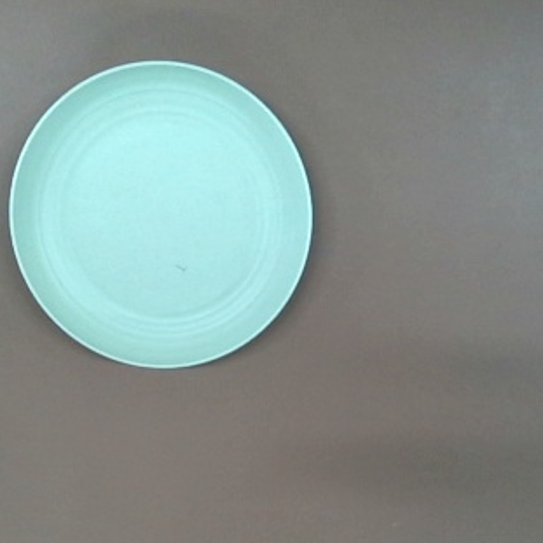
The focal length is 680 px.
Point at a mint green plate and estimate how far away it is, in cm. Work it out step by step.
Pixel: (163, 196)
Edge pixels: (161, 61), (161, 367)
Span in pixels = 367 - 61 = 306 px
Real span: about 22.9 cm
Depth = focal length * real span / span in pixels = 680 * 22.9 / 306 = 50.9 cm
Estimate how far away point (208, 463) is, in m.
0.58
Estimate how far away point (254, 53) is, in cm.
50.3
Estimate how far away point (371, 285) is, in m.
0.54
